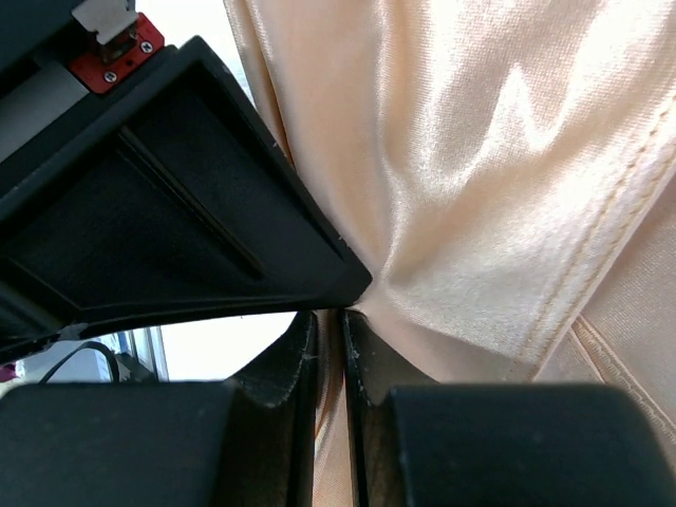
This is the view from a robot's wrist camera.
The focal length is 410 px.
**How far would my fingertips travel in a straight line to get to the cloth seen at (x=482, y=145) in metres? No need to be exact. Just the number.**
0.08

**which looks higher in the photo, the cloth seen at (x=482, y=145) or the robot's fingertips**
the cloth seen at (x=482, y=145)

